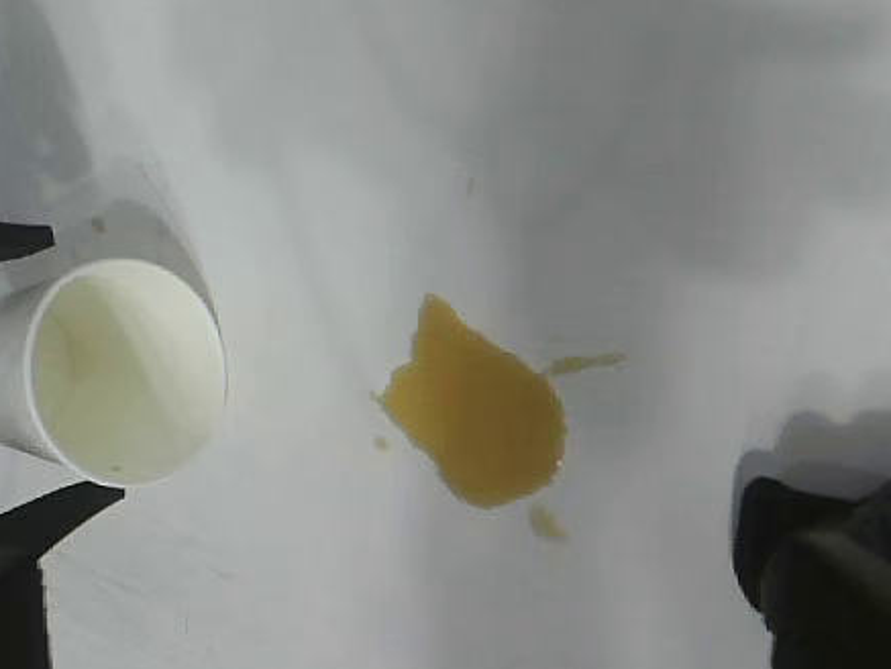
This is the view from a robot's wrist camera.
What's the stain at <469, 402>'s width, in cm? Format: JSON
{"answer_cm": 5.2}

depth from camera for the stain at <469, 402>
Answer in cm. Format: JSON
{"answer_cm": 29.0}

